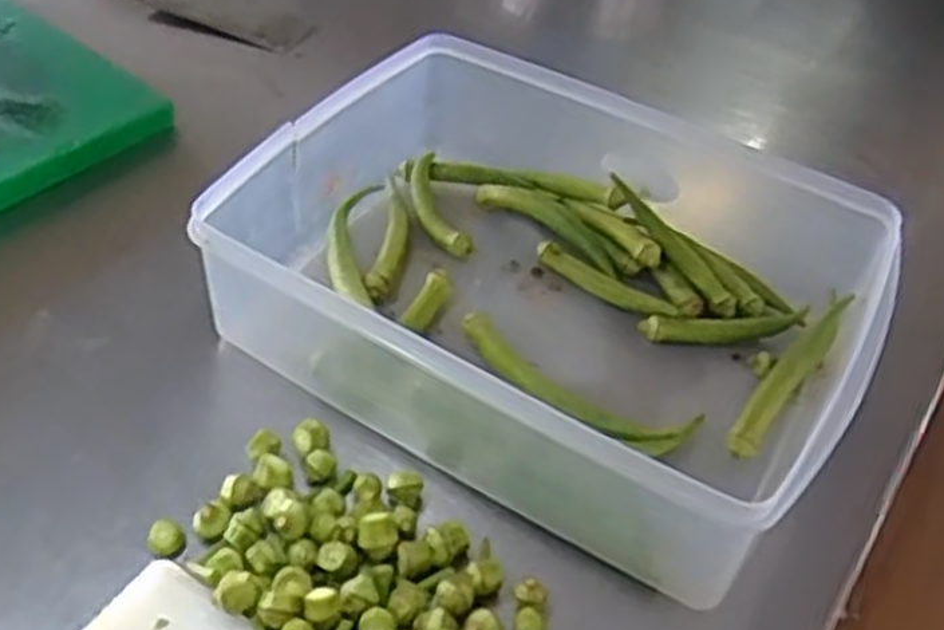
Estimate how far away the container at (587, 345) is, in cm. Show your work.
Opposite edges: (277, 128), (844, 434)
Physical span ≈ 40.7 cm
Span in the image = √((844 − 277)² + (434 − 128)²) = 644 px
Focal length ≈ 1010 px
Depth = focal length × physical span / span in the image = 1010 × 40.7 / 644 = 63.8 cm
